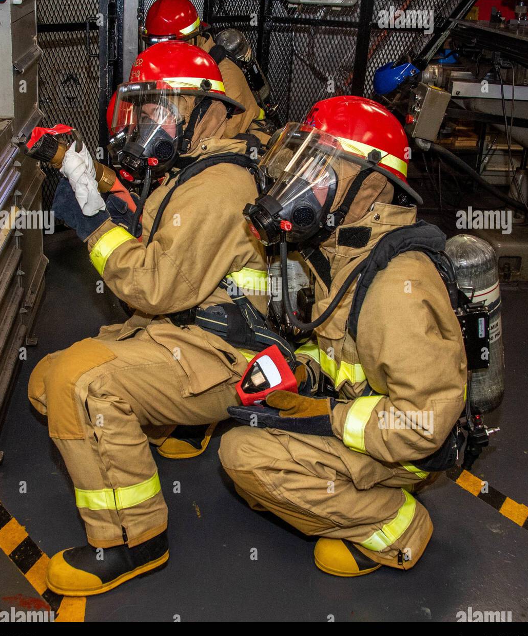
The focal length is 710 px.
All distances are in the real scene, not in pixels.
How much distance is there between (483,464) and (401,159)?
1.77m

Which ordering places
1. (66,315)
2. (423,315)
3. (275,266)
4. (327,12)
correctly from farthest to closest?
(327,12) > (66,315) > (275,266) > (423,315)

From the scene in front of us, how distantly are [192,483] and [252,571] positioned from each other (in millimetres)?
631

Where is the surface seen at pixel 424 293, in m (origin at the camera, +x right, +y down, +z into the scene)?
(0.56, -0.09, 2.50)

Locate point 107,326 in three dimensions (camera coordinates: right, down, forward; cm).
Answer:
(-76, 4, 345)

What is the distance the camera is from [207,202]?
285 cm

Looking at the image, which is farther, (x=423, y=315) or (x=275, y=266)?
(x=275, y=266)

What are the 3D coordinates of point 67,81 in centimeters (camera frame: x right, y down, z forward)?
(-169, -203, 606)

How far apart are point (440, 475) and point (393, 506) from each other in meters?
0.73

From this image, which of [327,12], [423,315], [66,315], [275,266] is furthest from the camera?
[327,12]

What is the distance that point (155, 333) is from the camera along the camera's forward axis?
2.97 m

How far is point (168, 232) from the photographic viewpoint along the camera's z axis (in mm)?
2820

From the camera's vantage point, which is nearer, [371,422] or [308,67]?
[371,422]

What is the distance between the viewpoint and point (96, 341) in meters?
2.95

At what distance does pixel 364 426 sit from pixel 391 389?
19 cm

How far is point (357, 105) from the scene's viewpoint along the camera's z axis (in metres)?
2.74

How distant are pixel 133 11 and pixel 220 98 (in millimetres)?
2011

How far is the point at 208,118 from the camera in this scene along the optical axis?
3.22 m

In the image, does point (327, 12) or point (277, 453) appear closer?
point (277, 453)

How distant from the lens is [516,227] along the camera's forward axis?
5.96 meters

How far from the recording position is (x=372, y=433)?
2.56 meters

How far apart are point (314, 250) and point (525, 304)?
10.3ft

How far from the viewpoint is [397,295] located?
8.11ft
